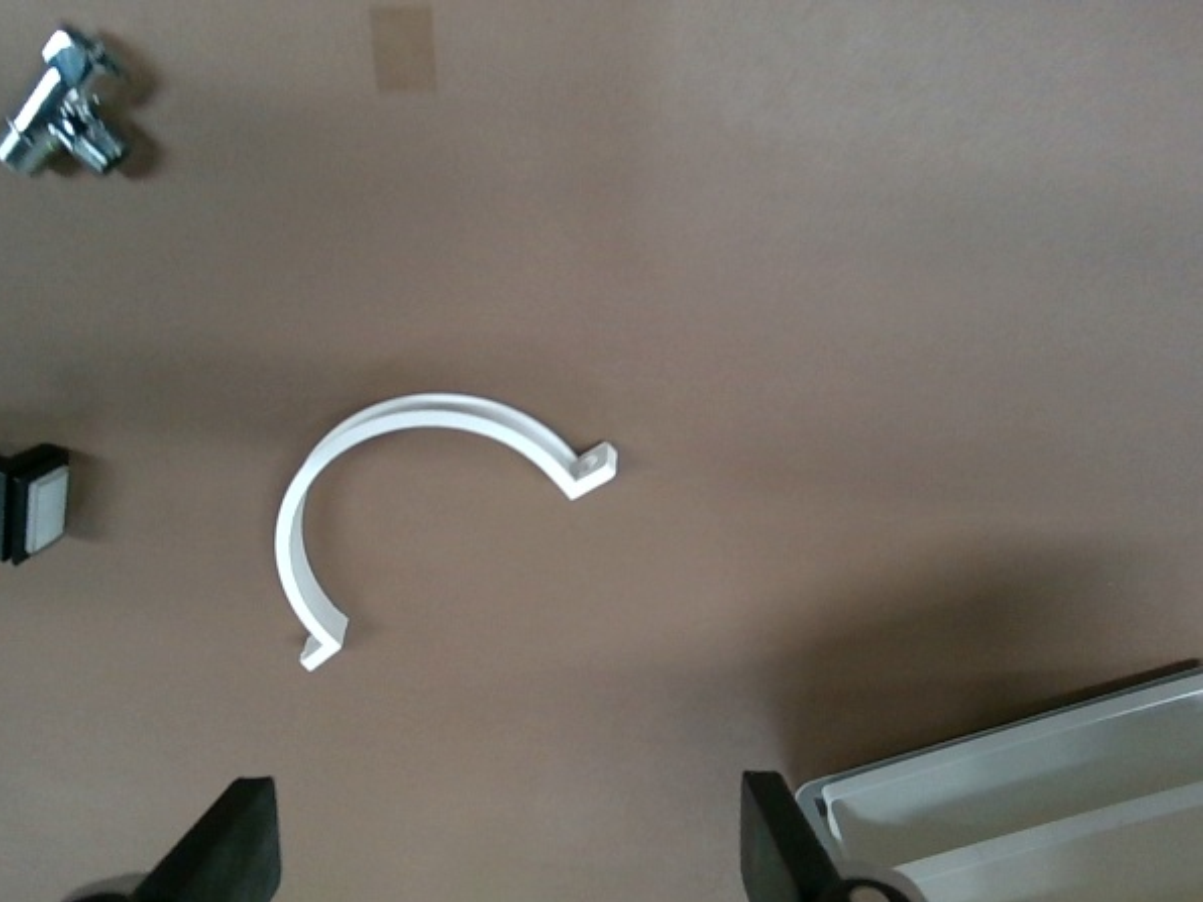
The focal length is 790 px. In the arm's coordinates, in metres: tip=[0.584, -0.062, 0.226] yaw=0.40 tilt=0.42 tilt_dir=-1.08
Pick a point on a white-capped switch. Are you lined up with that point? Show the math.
White-capped switch: at (13, 501)
Spot straight below the gripper: (518, 385)
Error right in the image ≈ -0.230 m
Error up in the image ≈ -0.034 m
Image right, in the arm's axes = (cos(yaw), sin(yaw)) = (cos(0.40), sin(0.40)) = (0.921, 0.389)
Image up, in the arm's axes = (-sin(yaw), cos(yaw)) = (-0.389, 0.921)
Move = error right × image right + error up × image up = -0.230 × (0.921, 0.389) + (-0.034) × (-0.389, 0.921) = (-0.199, -0.121) m
New position = tip + move = (0.584, -0.062) + (-0.199, -0.121) = (0.385, -0.183) m
Distance to move = √((-0.199)² + (-0.121)²) = 0.233 m
Lined up (within 0.02 m)? 0.233 ≥ 0.02, so no
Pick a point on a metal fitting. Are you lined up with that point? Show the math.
Metal fitting: at (63, 120)
Spot straight below the gripper: (518, 385)
Error right in the image ≈ -0.167 m
Error up in the image ≈ 0.119 m
Image right, in the arm's axes = (cos(yaw), sin(yaw)) = (cos(0.40), sin(0.40)) = (0.921, 0.389)
Image up, in the arm's axes = (-sin(yaw), cos(yaw)) = (-0.389, 0.921)
Move = error right × image right + error up × image up = -0.167 × (0.921, 0.389) + 0.119 × (-0.389, 0.921) = (-0.200, 0.045) m
New position = tip + move = (0.584, -0.062) + (-0.200, 0.045) = (0.384, -0.017) m
Distance to move = √((-0.200)² + 0.045²) = 0.205 m
Lined up (within 0.02 m)? 0.205 ≥ 0.02, so no
